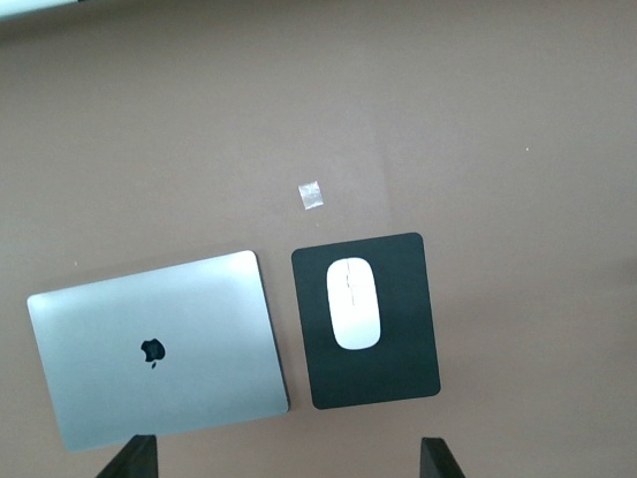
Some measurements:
> If a sideways scanning beam hits the laptop after the mouse, is it travelling toward the left or right?
left
> If a divider were set up midway between the mouse and the laptop, which compartment would the laptop end up in, from the camera's view: left or right?
left
